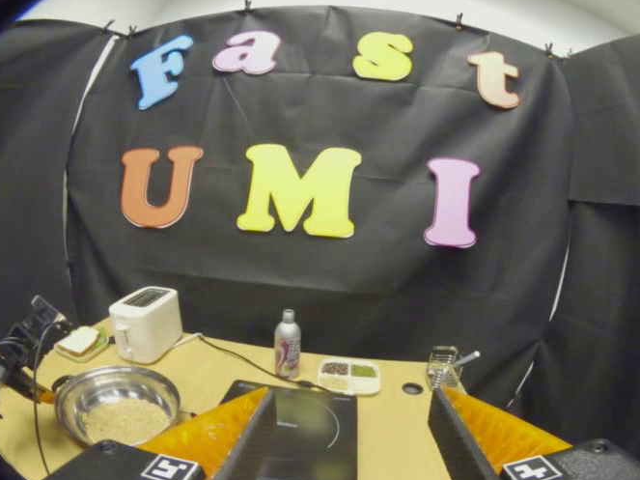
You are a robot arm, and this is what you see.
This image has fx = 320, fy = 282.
Q1. Compared to the cooktop located at (x=308, y=440), how much farther from the lens is the divided dish located at (x=349, y=374) in cm? Just the number.
A1. 28.8

Q2. Compared to the pot located at (x=117, y=404), how much farther from the lens is pixel (x=594, y=271) in cm? Just the number.
A2. 24.0

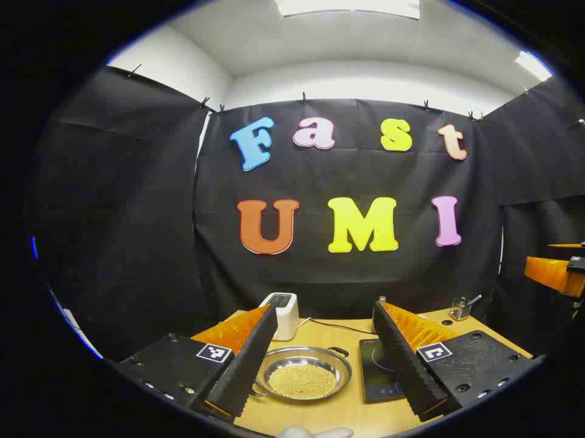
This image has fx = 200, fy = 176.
Q3. Compared to the white toaster located at (x=281, y=313), how much farther from the lens is pixel (x=383, y=86) in cm? Just the number.
A3. 34.7

